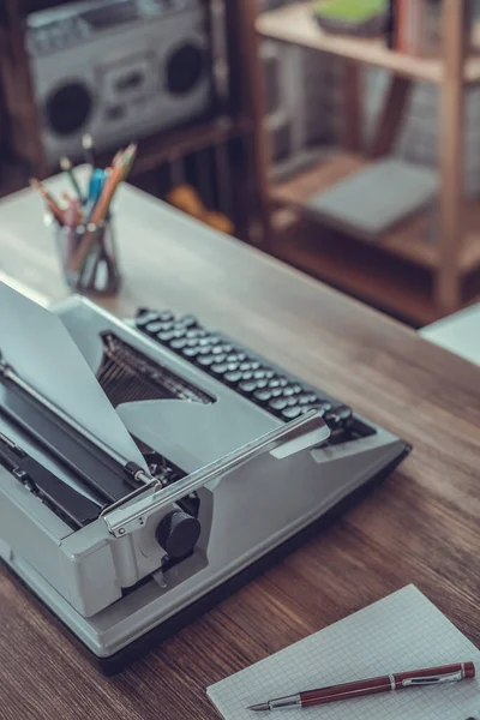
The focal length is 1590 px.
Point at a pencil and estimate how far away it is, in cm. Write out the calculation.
Location: (99, 215)
Edge pixels: (75, 269), (120, 165)
Apparent size = sqrt((120 - 75)**2 + (269 - 165)**2) = 113 px
True size ~ 13.6 cm
Depth = focal length * true size / apparent size = 1590 * 13.6 / 113 = 191.4 cm
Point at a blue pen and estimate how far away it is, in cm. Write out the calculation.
Location: (95, 189)
Edge pixels: (89, 216), (99, 169)
Apparent size = sqrt((99 - 89)**2 + (216 - 169)**2) = 48 px
True size ~ 5.8 cm
Depth = focal length * true size / apparent size = 1590 * 5.8 / 48 = 192.1 cm
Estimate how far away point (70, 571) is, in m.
1.39
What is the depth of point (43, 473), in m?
1.46
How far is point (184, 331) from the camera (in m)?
1.68
